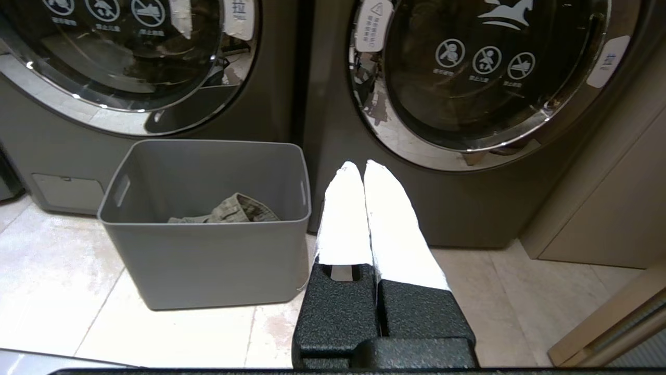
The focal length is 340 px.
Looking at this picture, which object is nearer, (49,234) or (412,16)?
(412,16)

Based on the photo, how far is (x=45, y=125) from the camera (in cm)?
72.8

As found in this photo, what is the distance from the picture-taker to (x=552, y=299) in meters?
0.93

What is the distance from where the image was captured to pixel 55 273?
0.79 m

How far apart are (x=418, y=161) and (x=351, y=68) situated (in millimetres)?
266

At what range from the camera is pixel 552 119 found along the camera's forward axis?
0.72 m

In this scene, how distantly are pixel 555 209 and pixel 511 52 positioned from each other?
0.53m

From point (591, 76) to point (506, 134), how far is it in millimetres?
189

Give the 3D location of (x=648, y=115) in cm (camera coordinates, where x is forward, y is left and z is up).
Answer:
(72.8, -68.9, 16.1)

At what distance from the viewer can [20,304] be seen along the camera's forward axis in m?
0.72

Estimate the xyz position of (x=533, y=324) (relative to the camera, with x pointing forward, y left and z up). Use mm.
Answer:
(860, -516, -350)

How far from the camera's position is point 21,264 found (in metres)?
0.79

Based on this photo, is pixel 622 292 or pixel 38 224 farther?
pixel 38 224

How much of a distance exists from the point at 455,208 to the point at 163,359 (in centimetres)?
76.1

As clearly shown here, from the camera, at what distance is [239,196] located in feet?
2.67

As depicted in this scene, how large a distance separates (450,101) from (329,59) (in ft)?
0.88

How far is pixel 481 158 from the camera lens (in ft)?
2.54

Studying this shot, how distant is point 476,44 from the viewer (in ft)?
2.07

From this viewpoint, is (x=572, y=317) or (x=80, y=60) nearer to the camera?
(x=80, y=60)

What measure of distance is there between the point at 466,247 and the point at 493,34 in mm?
627

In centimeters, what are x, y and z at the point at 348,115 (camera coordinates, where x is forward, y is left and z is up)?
(72.9, -3.1, 15.9)
